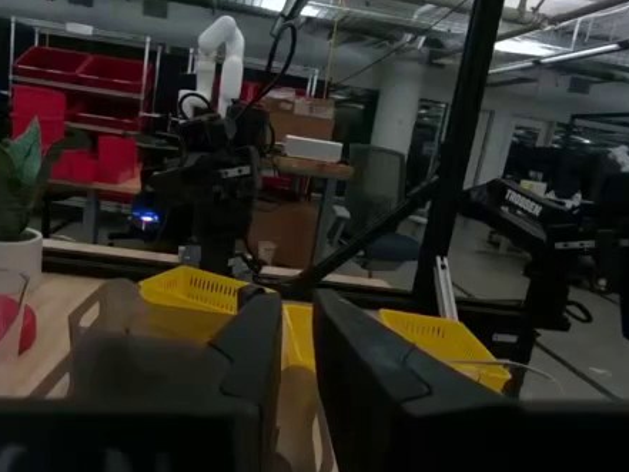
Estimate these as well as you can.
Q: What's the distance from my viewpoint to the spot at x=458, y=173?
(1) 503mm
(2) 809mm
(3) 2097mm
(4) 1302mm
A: (2)
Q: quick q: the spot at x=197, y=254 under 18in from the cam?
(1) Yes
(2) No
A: (2)
